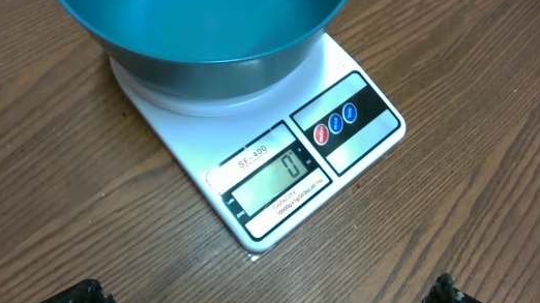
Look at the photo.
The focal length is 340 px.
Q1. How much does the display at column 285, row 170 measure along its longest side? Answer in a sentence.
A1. I'd put the display at column 285, row 170 at 5.0 centimetres.

